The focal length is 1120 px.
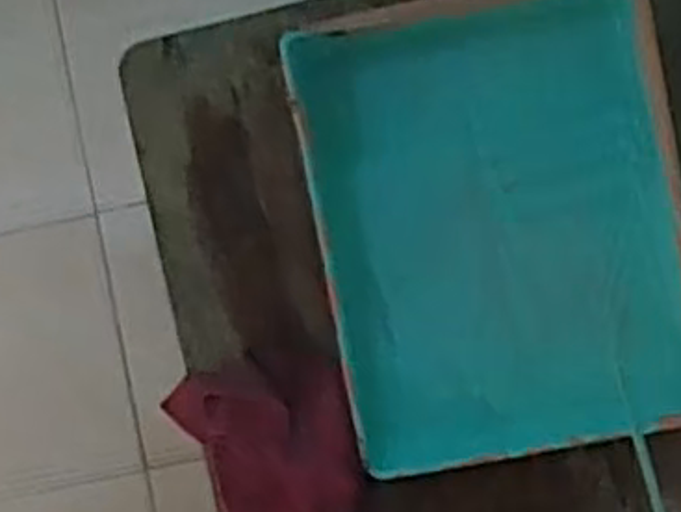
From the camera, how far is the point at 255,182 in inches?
37.69

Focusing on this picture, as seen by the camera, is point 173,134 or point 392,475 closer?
point 392,475

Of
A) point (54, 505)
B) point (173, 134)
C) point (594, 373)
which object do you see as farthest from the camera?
point (54, 505)

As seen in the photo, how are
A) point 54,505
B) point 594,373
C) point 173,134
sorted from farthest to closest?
point 54,505 > point 173,134 > point 594,373

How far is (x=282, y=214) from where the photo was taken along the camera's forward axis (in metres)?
0.96

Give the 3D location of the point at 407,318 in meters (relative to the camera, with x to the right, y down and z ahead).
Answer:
(0.053, 0.050, 0.889)

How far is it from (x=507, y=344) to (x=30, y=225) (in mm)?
1161

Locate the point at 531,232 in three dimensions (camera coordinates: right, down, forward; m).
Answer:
(0.154, -0.019, 0.893)

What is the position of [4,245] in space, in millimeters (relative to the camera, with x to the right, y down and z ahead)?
(-546, -16, 1851)

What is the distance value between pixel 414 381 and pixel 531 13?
30.7cm

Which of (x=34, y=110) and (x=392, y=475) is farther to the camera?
(x=34, y=110)

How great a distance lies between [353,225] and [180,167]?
172 mm

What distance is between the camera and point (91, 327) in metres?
1.80

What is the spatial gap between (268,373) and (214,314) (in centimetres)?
6.7

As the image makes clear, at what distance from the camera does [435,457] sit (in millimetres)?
872

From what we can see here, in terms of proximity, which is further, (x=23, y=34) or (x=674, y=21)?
(x=23, y=34)

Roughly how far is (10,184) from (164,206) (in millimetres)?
983

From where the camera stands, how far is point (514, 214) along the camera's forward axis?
2.945 feet

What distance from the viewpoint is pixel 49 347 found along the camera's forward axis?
181.9 cm

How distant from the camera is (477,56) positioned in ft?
2.95

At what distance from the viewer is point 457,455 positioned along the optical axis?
0.87m

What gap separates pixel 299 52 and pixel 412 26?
0.09m

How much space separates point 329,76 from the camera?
34.99 inches
